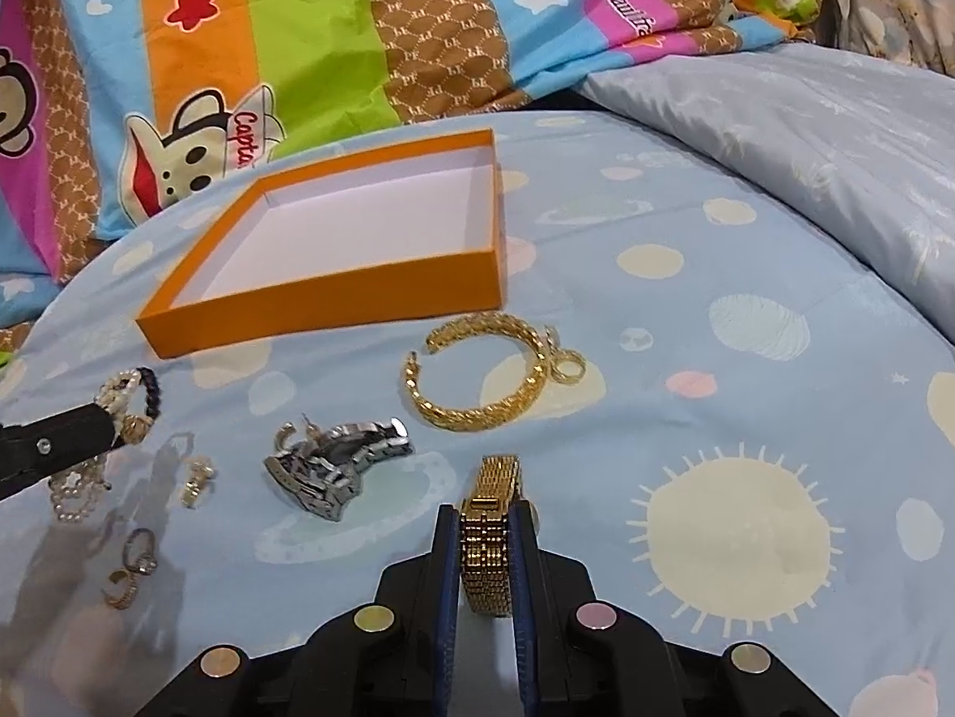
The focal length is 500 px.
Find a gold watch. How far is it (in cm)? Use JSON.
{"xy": [484, 513], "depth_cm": 12.1}
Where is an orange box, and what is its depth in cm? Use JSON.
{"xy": [390, 232], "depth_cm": 31.6}
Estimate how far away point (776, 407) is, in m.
0.17
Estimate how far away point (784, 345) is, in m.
0.19
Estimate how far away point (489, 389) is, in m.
0.20
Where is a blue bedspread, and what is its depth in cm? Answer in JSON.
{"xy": [772, 458], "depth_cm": 15.8}
